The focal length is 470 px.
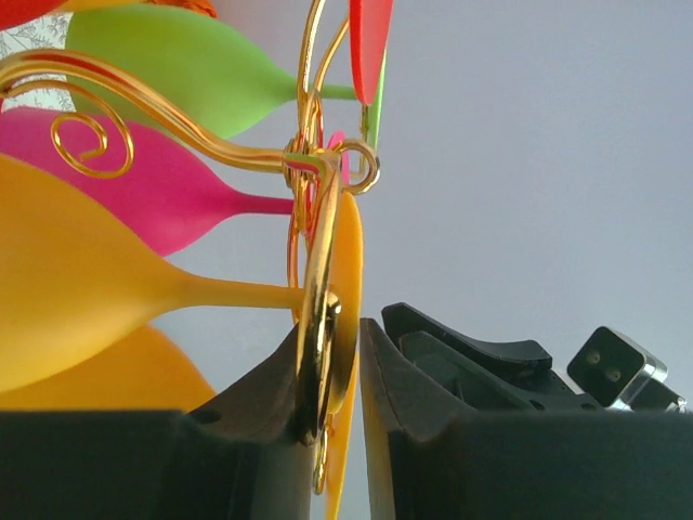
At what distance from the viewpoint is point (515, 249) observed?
0.67 m

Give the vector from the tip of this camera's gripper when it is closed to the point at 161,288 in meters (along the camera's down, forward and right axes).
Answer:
(-0.013, -0.030, -0.046)

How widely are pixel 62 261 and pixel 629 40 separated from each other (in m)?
0.71

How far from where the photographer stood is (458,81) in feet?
2.06

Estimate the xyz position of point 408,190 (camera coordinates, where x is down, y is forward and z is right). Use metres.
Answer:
(-0.100, 0.672, 0.090)

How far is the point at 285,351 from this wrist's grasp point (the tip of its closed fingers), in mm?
42

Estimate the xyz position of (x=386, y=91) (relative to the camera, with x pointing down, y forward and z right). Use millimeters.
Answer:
(-231, 641, 54)

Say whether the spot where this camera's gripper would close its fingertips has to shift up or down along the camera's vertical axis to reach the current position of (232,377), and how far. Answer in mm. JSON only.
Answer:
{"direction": "down", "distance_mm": 179}

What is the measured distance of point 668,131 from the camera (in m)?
0.61

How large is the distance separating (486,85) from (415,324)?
0.49 metres

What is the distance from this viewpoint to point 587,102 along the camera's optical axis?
0.62 m

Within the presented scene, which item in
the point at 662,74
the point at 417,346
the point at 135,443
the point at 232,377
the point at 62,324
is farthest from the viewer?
the point at 232,377

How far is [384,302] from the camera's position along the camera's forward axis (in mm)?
717

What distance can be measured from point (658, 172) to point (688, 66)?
13.6 centimetres

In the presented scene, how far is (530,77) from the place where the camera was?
61.9 centimetres

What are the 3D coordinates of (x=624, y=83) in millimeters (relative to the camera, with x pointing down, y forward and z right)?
(-232, 608, 366)

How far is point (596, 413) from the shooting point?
3.4 cm

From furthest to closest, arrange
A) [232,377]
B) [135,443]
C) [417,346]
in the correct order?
[232,377] > [417,346] > [135,443]

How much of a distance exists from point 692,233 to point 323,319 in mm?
711

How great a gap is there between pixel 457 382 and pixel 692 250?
59.8 cm

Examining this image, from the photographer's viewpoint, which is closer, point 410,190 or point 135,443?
point 135,443

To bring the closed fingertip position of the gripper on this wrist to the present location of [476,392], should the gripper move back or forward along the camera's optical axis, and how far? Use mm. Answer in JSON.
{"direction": "forward", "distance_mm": 83}

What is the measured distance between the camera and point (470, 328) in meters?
0.71

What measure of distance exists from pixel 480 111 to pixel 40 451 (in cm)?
67.3

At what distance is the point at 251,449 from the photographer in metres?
0.04

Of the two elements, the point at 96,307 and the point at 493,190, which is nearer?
the point at 96,307

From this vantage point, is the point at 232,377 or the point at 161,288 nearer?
the point at 161,288
